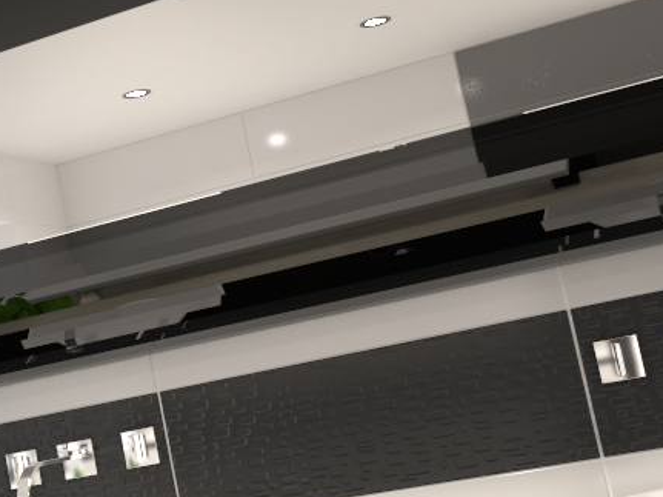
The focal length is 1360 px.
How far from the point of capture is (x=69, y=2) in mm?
2665

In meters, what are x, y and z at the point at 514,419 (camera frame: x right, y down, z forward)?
(0.34, 0.32, 2.63)

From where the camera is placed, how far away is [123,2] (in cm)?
263

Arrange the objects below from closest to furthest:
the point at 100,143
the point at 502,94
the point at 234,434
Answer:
the point at 502,94 < the point at 100,143 < the point at 234,434

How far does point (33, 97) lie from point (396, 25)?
75 centimetres

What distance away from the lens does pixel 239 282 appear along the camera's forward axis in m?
2.58

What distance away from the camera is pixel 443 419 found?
267cm

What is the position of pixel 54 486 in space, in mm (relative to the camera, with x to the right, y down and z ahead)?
(-600, 519, 2915)

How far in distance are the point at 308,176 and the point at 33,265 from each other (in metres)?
0.60

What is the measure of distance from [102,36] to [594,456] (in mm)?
1220

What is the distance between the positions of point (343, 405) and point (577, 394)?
45 centimetres

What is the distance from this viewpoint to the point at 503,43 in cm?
240

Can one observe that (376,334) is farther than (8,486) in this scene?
No

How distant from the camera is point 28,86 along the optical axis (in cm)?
268

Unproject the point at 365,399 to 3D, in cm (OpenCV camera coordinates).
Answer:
(6, 30, 272)

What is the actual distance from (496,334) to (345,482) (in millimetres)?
419

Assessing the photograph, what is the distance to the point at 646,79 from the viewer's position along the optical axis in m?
2.32

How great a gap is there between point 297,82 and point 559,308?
25.4 inches

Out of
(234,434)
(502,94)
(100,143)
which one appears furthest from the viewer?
(234,434)

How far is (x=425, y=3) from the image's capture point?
2.44 meters

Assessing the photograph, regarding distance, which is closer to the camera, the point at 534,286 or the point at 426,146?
the point at 426,146

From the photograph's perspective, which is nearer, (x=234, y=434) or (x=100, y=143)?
(x=100, y=143)

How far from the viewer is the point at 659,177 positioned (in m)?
2.35
